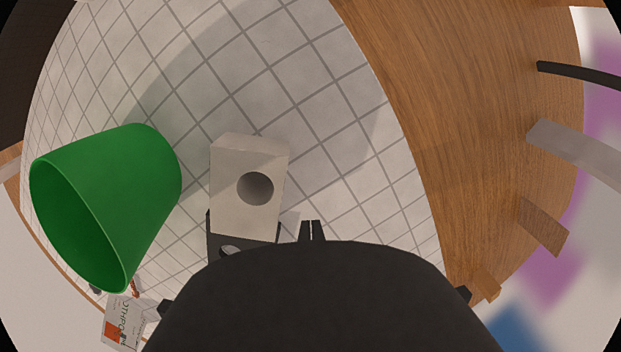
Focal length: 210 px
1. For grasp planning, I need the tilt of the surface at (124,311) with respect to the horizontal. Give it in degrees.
58 degrees
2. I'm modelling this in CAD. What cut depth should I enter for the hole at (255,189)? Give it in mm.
33mm
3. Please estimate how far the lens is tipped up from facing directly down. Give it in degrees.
25 degrees
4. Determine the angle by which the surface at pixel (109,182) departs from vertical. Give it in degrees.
2 degrees
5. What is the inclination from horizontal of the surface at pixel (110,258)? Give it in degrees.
88 degrees
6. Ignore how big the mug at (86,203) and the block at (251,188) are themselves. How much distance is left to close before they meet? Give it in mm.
36mm
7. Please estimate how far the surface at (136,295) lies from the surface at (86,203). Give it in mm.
286mm
